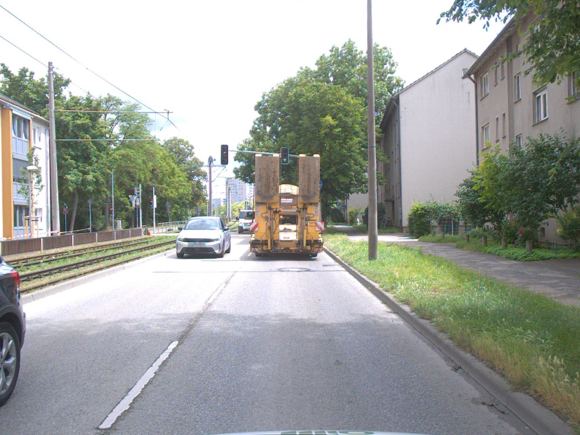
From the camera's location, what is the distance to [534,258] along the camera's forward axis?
629 inches

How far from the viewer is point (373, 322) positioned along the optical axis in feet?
27.8

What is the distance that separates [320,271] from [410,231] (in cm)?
2713

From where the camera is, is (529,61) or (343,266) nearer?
(529,61)

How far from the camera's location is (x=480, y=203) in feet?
74.2

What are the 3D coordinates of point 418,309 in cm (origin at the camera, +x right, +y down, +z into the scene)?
(190, 129, 862)

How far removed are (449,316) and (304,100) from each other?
112ft

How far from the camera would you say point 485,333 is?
6.25 meters

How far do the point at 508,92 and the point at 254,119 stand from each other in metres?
29.9

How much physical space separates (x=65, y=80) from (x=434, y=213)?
28619 millimetres

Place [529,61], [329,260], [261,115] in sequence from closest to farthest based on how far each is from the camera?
[529,61]
[329,260]
[261,115]

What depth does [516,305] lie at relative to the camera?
26.0ft

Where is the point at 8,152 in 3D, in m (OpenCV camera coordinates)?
(-16.75, -3.69, 34.97)

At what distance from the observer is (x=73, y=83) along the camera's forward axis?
45236mm

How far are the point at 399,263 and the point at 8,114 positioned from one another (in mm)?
28280

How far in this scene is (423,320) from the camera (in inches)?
310

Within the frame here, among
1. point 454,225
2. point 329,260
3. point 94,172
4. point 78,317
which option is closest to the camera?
point 78,317

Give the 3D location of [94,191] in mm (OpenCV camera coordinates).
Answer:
(-14873, -1905, 44794)

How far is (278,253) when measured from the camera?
19.8 meters

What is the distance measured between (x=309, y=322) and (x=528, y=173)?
12.7 meters

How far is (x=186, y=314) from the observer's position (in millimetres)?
8997

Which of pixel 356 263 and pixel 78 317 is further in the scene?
pixel 356 263

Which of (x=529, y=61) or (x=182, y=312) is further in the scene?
(x=182, y=312)
